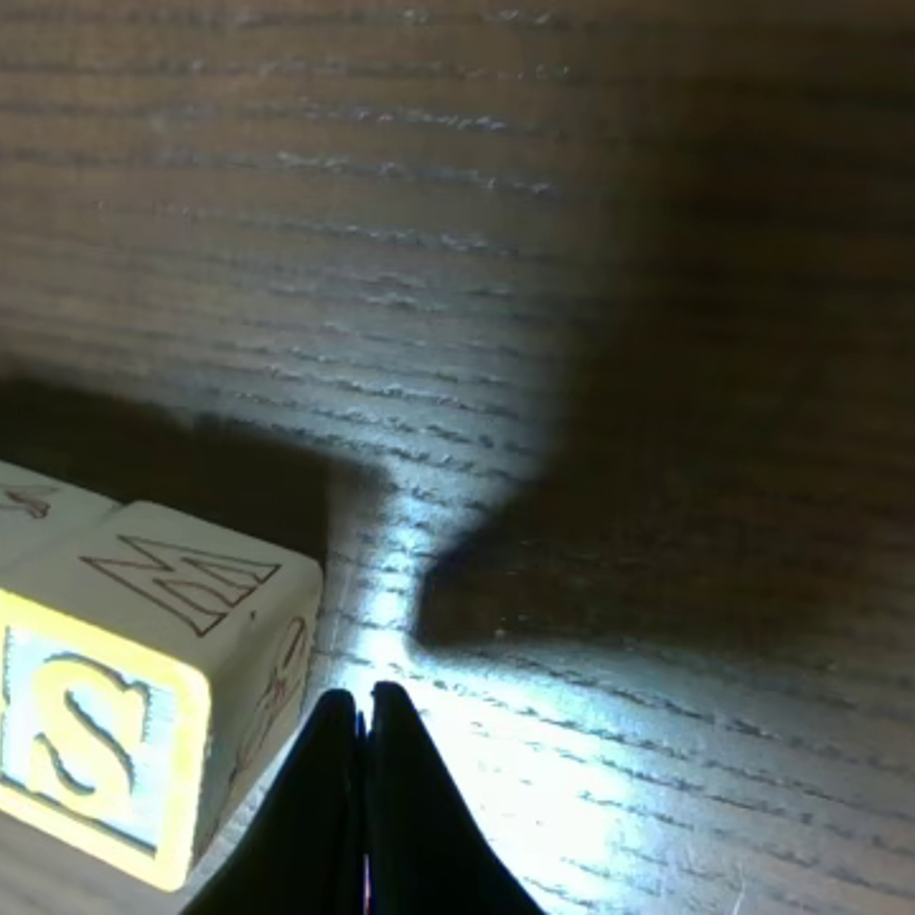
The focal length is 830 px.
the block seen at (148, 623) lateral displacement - 2.1 centimetres to the left.
